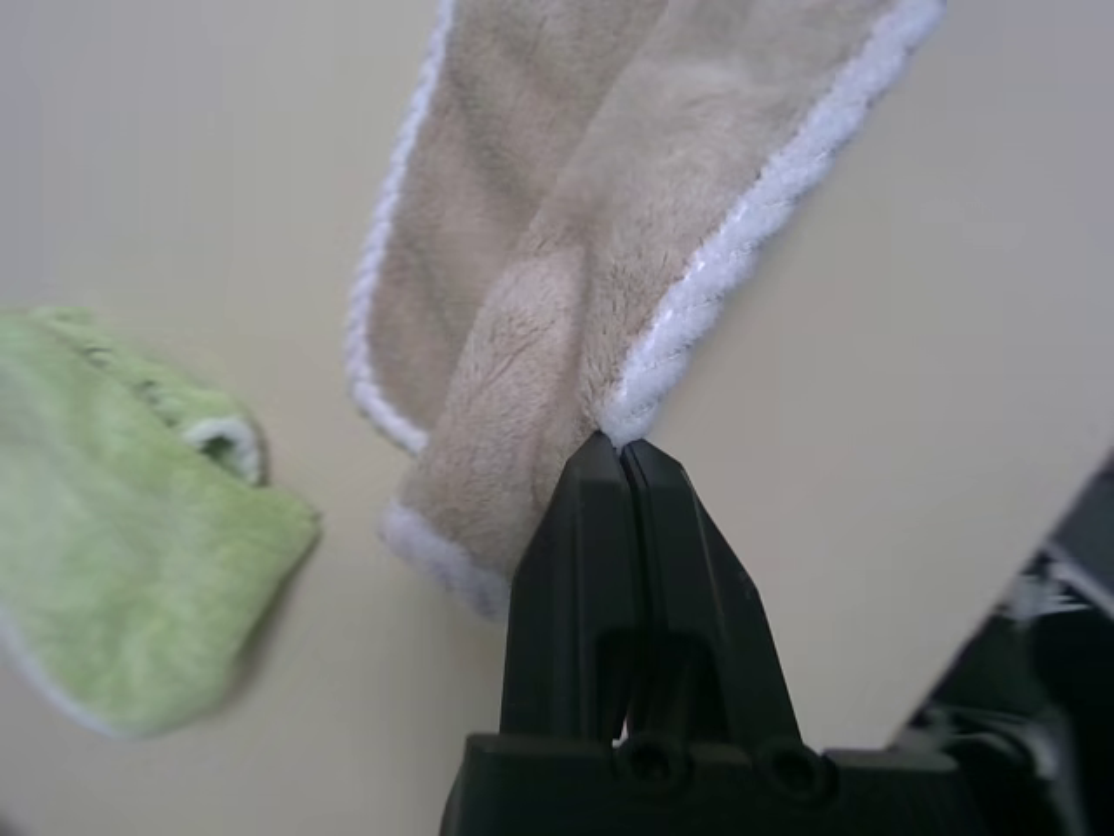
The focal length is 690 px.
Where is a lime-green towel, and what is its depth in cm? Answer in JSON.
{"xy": [148, 552], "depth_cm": 24.2}
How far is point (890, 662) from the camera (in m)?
0.212
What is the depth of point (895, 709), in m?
0.213
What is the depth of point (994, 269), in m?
0.182
